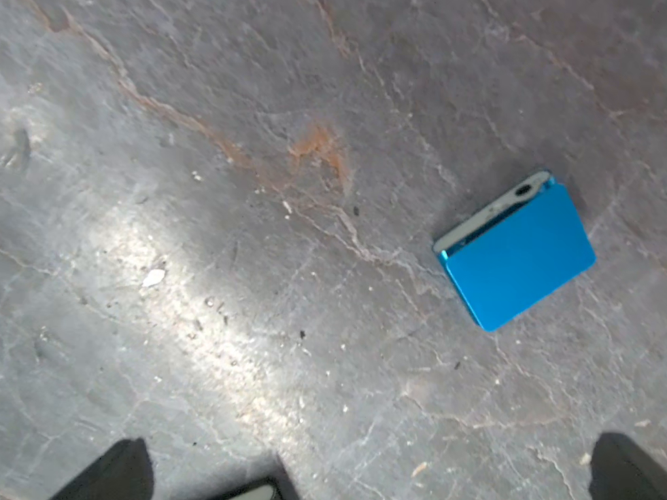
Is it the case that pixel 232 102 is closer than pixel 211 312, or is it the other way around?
pixel 232 102

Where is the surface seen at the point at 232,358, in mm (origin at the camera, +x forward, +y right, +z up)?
(143, -30, -30)

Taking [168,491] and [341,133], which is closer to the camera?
[341,133]

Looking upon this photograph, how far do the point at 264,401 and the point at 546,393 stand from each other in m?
0.097

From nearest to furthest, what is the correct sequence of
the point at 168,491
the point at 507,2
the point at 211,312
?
the point at 507,2
the point at 211,312
the point at 168,491

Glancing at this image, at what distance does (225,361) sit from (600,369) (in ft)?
0.417

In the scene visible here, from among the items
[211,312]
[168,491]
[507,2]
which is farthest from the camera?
[168,491]

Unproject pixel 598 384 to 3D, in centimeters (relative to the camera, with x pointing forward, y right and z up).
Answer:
(16.0, 9.5, -4.4)

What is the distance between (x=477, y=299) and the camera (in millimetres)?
130

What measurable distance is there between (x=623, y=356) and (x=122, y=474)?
155 millimetres

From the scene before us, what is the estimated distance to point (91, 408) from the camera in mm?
144

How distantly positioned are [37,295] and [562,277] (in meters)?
0.146

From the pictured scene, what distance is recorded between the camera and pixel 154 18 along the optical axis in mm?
108

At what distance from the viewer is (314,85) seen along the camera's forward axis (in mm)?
116

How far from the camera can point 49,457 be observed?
0.149 m

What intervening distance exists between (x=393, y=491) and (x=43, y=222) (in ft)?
0.450

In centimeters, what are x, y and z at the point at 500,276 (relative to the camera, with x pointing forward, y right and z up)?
(12.8, 4.8, -0.7)

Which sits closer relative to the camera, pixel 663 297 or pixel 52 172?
pixel 52 172

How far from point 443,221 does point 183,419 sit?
0.323 feet

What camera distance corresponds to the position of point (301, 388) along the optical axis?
0.150 metres

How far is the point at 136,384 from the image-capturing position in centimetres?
14.3

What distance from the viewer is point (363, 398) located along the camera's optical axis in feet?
0.500

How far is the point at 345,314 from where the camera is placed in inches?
5.55
